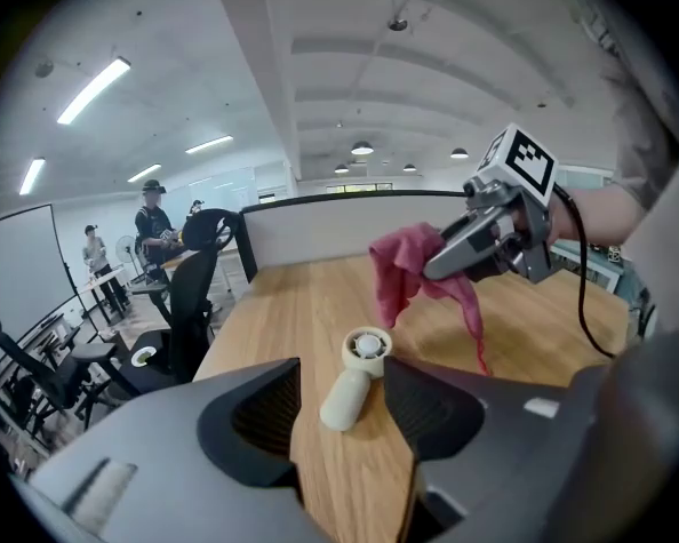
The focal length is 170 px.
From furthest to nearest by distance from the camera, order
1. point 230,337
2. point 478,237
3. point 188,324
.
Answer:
point 188,324
point 230,337
point 478,237

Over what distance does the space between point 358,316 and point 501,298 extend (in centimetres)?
36.0

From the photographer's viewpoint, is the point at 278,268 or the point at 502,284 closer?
the point at 502,284

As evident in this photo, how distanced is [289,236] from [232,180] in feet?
17.58

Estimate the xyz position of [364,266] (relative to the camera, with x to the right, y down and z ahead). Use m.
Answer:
(0.087, -0.017, 0.606)

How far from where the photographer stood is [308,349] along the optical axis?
278mm

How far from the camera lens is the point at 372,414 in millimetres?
167

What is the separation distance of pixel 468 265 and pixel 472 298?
1.86 inches

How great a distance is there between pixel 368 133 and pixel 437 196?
601.1cm

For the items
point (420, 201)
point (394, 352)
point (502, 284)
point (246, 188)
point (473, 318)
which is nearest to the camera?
point (473, 318)

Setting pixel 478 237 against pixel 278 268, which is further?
pixel 278 268

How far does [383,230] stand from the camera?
0.73 meters

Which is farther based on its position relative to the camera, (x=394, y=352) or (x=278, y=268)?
(x=278, y=268)

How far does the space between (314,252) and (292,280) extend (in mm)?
207

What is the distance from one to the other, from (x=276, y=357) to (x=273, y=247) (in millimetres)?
517

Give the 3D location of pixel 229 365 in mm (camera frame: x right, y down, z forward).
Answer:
(-191, 160, 247)

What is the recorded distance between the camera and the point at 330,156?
5856 millimetres

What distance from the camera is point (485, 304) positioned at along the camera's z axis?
1.044ft

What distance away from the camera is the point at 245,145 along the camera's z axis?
4015 mm

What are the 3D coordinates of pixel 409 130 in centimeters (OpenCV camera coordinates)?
(230.3, -474.9, 462.6)

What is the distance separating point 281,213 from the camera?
0.64 metres

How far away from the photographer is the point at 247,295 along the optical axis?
1.590ft

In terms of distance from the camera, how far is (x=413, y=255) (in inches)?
5.92
